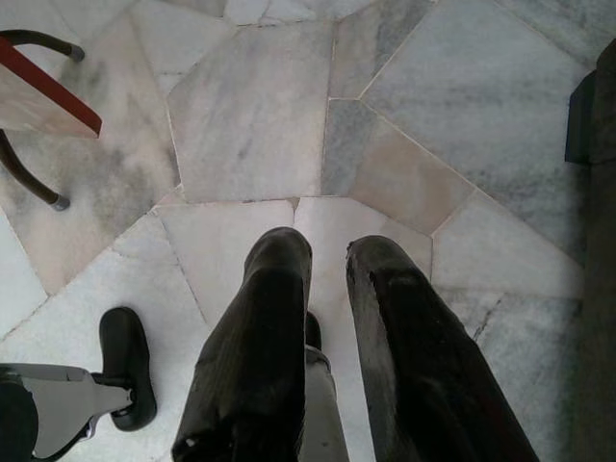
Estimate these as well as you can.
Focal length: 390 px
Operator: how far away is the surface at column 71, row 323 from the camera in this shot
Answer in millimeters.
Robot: 642 millimetres
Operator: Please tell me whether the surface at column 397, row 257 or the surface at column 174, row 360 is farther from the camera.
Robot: the surface at column 174, row 360
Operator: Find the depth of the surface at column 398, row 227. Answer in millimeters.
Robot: 642 millimetres
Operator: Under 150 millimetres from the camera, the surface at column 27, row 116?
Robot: no
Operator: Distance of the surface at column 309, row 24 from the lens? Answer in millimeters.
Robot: 681 millimetres
